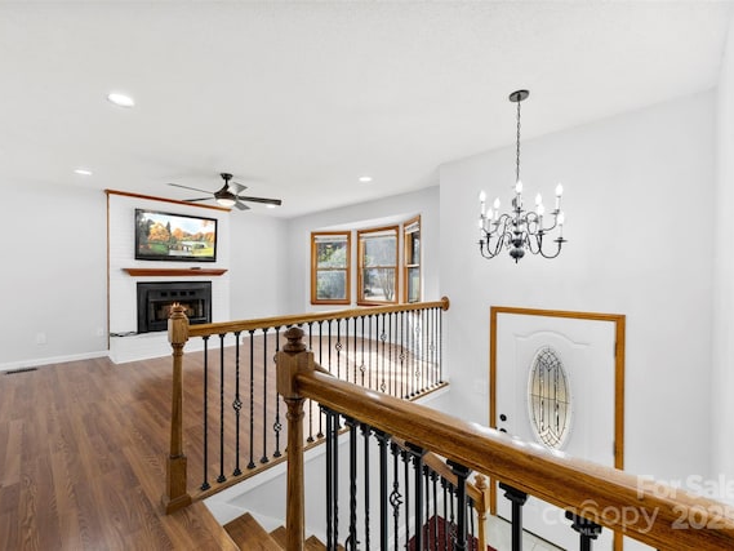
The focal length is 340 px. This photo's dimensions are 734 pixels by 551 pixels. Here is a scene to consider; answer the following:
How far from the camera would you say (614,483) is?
1.79 ft

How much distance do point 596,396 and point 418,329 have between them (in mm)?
2436

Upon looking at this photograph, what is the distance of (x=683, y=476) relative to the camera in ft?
8.28

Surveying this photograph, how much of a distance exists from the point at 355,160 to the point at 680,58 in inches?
105

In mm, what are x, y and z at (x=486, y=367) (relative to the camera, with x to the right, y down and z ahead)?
(1237, 947, 3529)

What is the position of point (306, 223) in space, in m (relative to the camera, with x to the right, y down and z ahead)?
(-1.32, -1.12, 7.24)

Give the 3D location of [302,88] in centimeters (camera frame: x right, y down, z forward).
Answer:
(-45, -130, 233)

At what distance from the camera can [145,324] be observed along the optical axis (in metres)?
5.08

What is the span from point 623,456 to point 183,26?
419 centimetres

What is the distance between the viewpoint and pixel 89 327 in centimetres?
492

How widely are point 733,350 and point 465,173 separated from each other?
2.64 metres

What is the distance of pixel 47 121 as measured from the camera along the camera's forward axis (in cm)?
273

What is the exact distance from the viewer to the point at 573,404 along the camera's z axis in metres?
2.98

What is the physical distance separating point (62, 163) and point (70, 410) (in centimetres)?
273

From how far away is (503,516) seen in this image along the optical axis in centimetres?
341

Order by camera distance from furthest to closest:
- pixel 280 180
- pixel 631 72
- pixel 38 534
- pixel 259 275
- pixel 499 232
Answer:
pixel 259 275
pixel 280 180
pixel 499 232
pixel 631 72
pixel 38 534

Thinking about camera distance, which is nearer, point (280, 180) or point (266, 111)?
point (266, 111)

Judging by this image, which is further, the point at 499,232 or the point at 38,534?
the point at 499,232

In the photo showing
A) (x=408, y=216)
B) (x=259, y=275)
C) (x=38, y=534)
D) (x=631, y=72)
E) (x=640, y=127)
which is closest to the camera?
(x=38, y=534)

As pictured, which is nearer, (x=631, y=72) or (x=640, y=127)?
(x=631, y=72)

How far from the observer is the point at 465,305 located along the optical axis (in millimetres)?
3733

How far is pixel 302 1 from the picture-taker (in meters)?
1.61

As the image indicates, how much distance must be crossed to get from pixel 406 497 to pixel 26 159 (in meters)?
5.02
